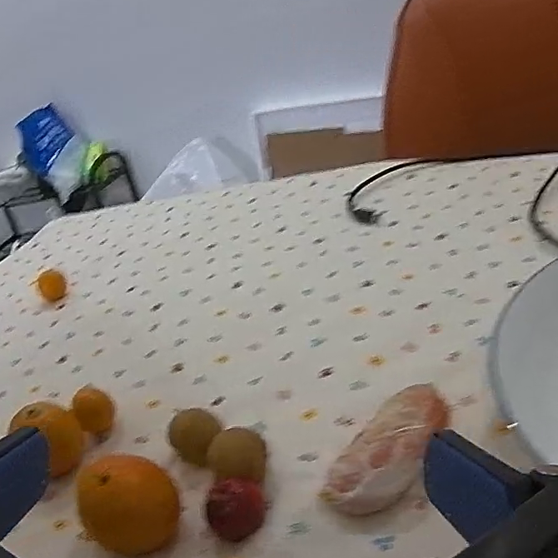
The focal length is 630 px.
Operator: If things can only be pushed leftward in the camera's view, which of the red fruit @ column 237, row 506 or the large orange @ column 126, row 495 should be pushed to widen the gap between them?
Robot: the large orange
Operator: Would shoving the large orange @ column 126, row 495 rightward bring it closer to the middle of the picture?
Robot: yes
